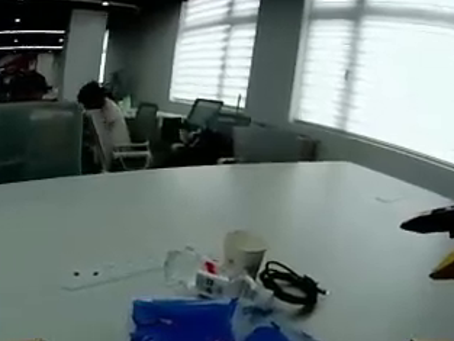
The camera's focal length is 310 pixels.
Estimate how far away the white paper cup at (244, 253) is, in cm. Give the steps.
Actual span ~ 6.7 cm
Edge pixels: (225, 253), (264, 253)
Apparent span = 264 - 225 = 39 px
Distance = focal length * actual span / apparent span = 310 * 6.7 / 39 = 53.3 cm
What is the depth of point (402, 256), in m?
0.604
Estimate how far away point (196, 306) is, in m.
0.386
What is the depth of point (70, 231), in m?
0.566
